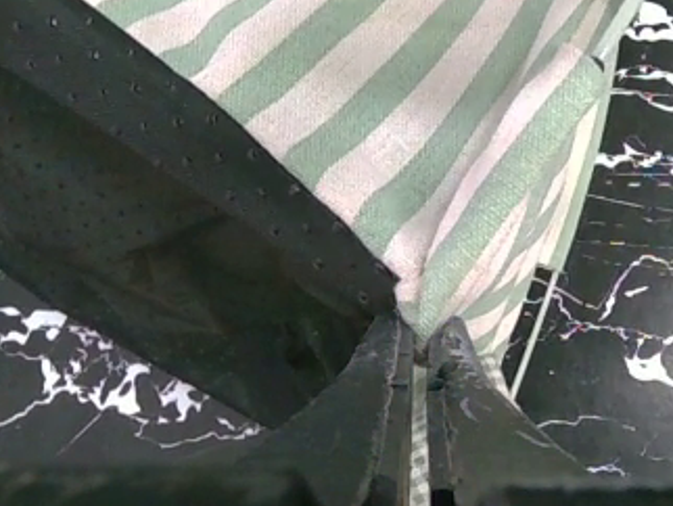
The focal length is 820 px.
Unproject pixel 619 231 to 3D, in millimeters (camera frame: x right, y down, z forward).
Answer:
(136, -11, 378)

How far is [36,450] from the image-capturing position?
466 mm

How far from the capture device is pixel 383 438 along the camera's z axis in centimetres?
9.0

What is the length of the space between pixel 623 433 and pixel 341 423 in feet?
0.99

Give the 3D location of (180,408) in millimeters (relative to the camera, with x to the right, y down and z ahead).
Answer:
(-80, 81, 440)

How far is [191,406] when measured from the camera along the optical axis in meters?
0.44

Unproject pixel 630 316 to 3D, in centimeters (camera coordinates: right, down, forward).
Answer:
(13.7, 3.0, 36.8)

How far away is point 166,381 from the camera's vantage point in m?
0.45

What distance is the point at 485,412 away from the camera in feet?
0.32

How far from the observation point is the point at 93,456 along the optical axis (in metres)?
0.45

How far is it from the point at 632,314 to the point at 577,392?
0.04 metres

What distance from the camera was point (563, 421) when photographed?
36.9cm

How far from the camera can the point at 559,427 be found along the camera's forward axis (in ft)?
1.21

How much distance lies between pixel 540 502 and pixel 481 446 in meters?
0.06

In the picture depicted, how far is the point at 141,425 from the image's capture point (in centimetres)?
44.7
